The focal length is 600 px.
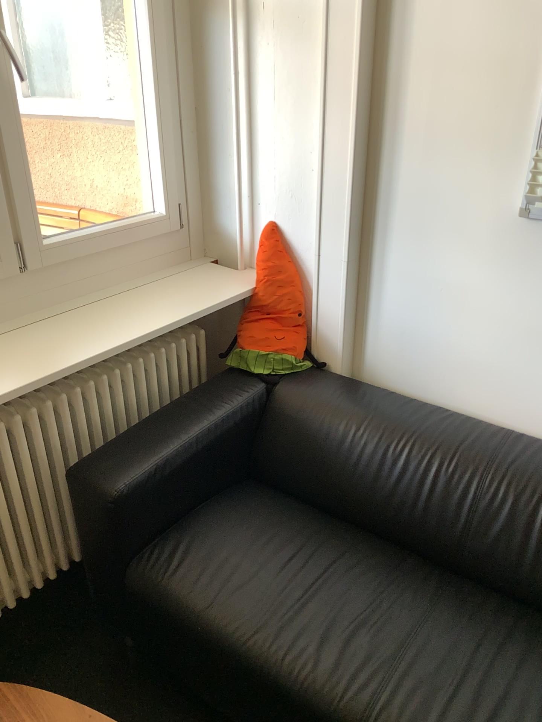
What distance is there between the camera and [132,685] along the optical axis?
168 centimetres

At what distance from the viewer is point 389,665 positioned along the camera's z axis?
1.28m

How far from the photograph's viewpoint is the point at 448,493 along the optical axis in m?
1.58

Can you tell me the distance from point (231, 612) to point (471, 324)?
3.30 ft

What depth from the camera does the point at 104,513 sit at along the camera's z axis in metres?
1.65

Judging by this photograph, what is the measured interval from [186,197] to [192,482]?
3.44 ft

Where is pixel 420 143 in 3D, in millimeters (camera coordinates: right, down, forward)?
(408, -567, 1619)

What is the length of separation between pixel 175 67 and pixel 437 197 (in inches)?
39.6

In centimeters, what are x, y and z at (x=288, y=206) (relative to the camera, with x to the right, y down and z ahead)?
(6, -48, 195)

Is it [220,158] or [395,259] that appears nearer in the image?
[395,259]

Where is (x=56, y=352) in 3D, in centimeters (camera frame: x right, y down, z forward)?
(-55, 0, 154)

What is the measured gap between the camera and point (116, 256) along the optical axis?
1969mm

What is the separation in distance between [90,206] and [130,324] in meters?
1.18

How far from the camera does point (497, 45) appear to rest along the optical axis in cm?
141

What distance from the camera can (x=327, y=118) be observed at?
1689 millimetres

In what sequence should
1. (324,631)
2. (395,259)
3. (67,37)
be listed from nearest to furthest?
1. (324,631)
2. (395,259)
3. (67,37)

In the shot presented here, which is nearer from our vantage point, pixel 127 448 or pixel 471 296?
pixel 471 296

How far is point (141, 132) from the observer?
2.02 m

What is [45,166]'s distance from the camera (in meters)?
2.81

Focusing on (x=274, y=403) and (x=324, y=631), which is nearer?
(x=324, y=631)

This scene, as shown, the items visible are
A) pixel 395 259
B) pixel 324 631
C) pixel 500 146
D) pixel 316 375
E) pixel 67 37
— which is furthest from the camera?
pixel 67 37

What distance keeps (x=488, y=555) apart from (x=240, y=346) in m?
0.97

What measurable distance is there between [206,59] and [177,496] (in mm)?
1395
